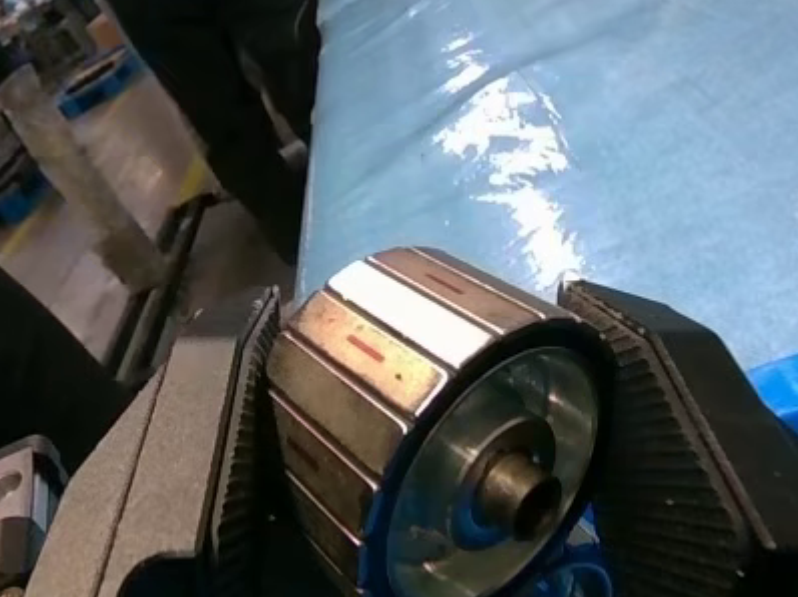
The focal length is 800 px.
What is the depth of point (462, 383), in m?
0.071
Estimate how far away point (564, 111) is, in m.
0.400
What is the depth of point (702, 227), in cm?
27.8
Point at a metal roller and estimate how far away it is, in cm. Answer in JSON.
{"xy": [436, 395], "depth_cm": 7.0}
